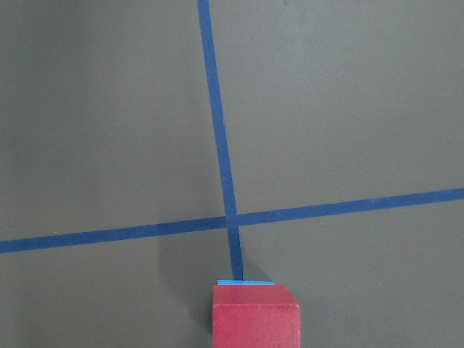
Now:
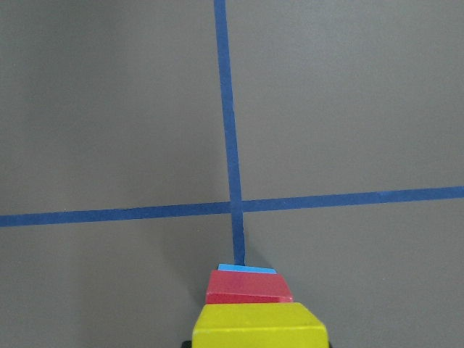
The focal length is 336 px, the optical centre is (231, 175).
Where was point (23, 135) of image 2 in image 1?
[9, 159]
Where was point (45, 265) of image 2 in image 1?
[35, 292]
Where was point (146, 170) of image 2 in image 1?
[139, 188]
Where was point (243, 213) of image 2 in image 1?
[239, 227]
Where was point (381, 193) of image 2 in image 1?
[372, 200]
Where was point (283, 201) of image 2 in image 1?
[277, 212]
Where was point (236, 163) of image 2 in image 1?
[230, 177]
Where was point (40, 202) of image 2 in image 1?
[28, 227]
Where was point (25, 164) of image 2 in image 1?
[11, 188]
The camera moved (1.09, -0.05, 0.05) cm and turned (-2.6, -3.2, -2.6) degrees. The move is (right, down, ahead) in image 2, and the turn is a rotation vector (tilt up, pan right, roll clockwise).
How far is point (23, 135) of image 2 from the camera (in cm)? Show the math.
Same point in image 1: (9, 159)
Lens distortion: small
Without the rotation = (9, 159) rotated by (2.6, 3.2, 2.6) degrees = (36, 135)
Disparity in x = 36 - 23 = 13 px
Pixels from centre = 36 - 231 = -195 px
Depth = (focal length * move right - pixels from centre * move ahead) / disparity = (336 * 1.09 - (-195) * 0.05) / 13 = (366.24 - (-9.75)) / 13 = 375.99 / 13 = 28.9 cm
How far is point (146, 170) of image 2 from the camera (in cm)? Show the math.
Same point in image 1: (139, 188)
Lens distortion: small
Without the rotation = (139, 188) rotated by (2.6, 3.2, 2.6) degrees = (159, 169)
Disparity in x = 159 - 146 = 13 px
Pixels from centre = 159 - 231 = -72 px
Depth = (focal length * move right - pixels from centre * move ahead) / disparity = (336 * 1.09 - (-72) * 0.05) / 13 = (366.24 - (-3.6)) / 13 = 369.84 / 13 = 28.4 cm
